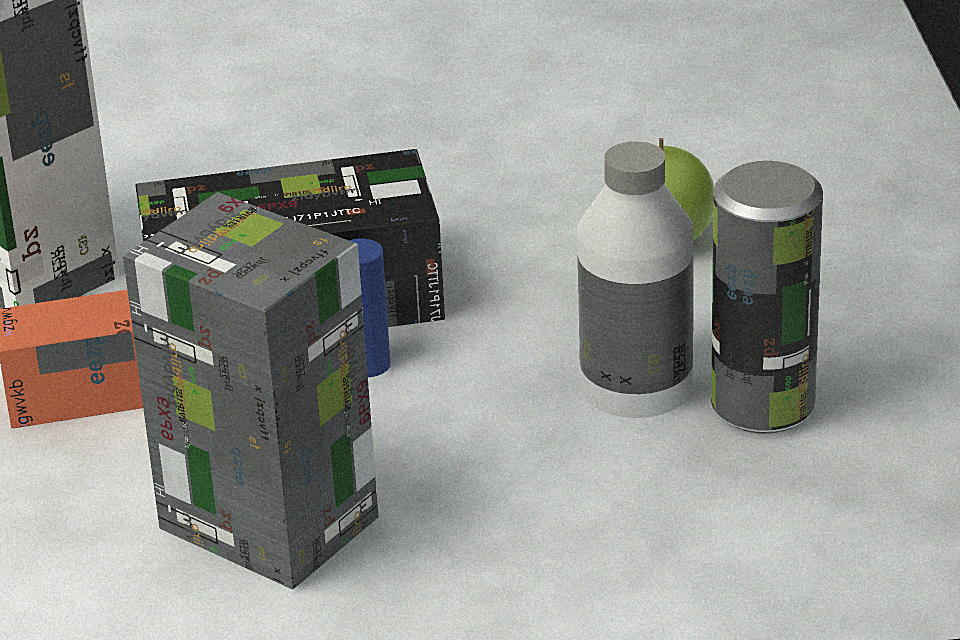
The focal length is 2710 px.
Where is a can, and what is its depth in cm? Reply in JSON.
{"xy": [765, 295], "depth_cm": 132.1}
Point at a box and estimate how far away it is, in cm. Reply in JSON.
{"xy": [254, 386], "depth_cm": 122.5}
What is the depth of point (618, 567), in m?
1.289
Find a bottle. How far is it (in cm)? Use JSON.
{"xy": [635, 289], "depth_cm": 134.4}
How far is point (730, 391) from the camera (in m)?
1.362
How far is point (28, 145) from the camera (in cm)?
143.4
